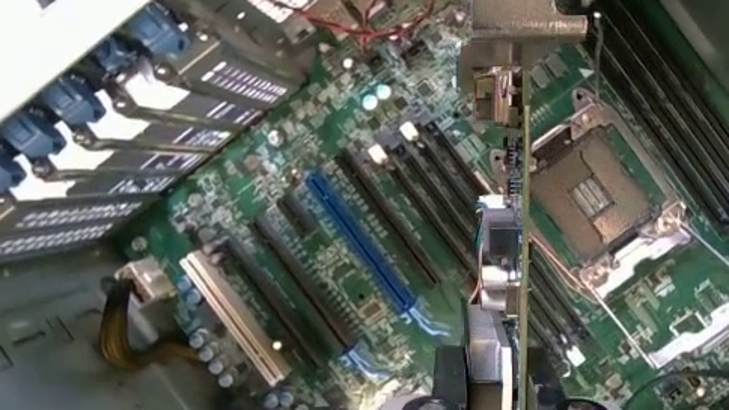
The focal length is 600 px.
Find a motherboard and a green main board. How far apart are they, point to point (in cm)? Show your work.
Motherboard: at (332, 225), depth ≈ 33.2 cm
Green main board: at (214, 204), depth ≈ 33.6 cm
Gap across the image ≈ 6.9 cm
Depth gap = 33.6 − 33.2 = 0.4 cm
Distance = √(gap across the image² + depth gap²) = √(6.9² + 0.4²) = 6.9 cm
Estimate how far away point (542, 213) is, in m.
0.324
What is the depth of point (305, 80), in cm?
32.3
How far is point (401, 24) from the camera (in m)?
0.321
